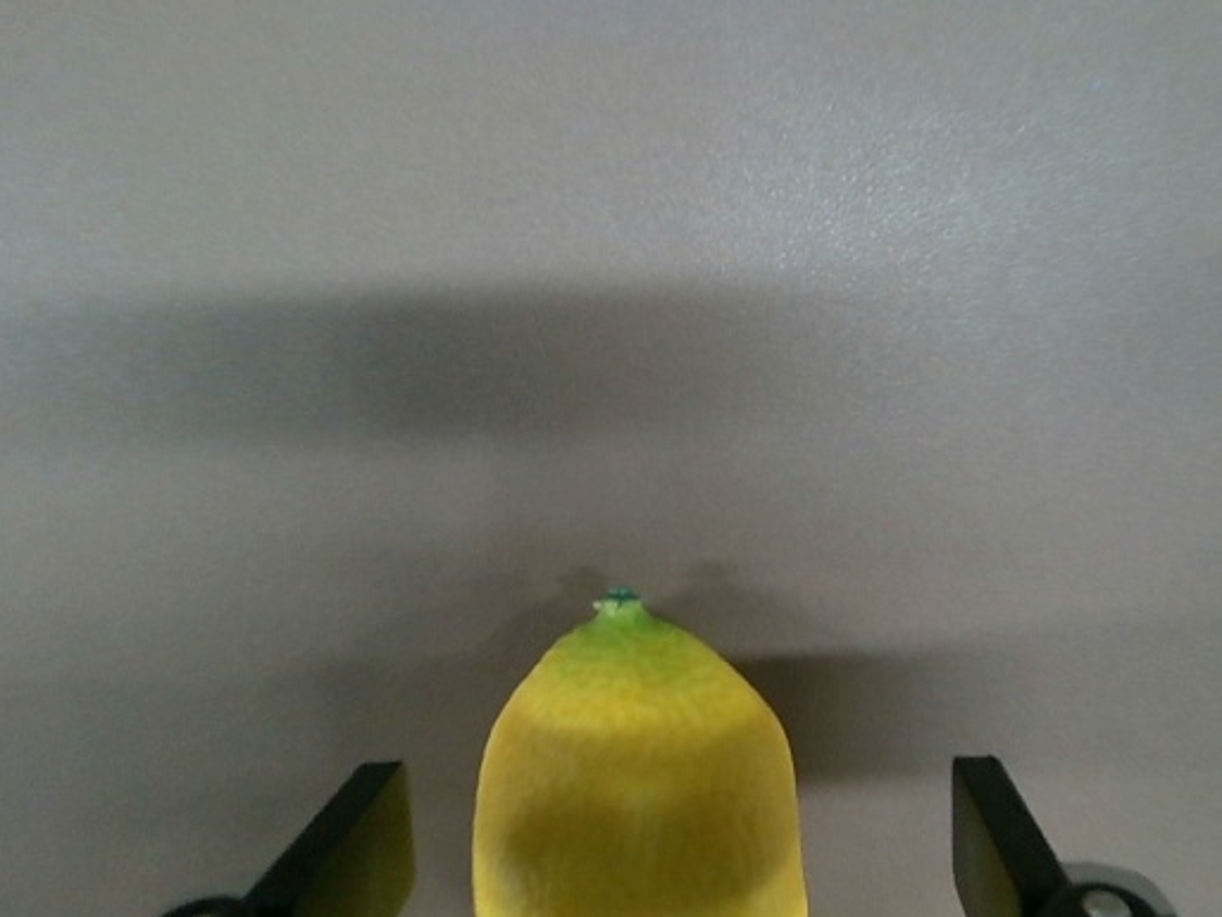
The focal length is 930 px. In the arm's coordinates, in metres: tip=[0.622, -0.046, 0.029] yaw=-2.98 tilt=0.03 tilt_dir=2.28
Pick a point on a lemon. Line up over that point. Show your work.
Lemon: pixel (634, 813)
Going straight down, the gripper lands at: (683, 772)
Error right in the picture ~ -0.007 m
Error up in the picture ~ 0.003 m
Picture right, in the arm's axes = (cos(yaw), sin(yaw)) = (cos(-2.98), sin(-2.98)) = (-0.987, -0.161)
Picture up, in the arm's axes = (-sin(yaw), cos(yaw)) = (0.161, -0.987)
Move = error right * picture right + error up * picture up = -0.007 * (-0.987, -0.161) + 0.003 * (0.161, -0.987) = (0.007, -0.002) m
New position = tip + move = (0.622, -0.046) + (0.007, -0.002) = (0.629, -0.048) m
Distance to move = sqrt(0.007**2 + (-0.002)**2) = 0.007 m
Lined up before the move (within 0.02 m)? 0.007 < 0.02, so yes
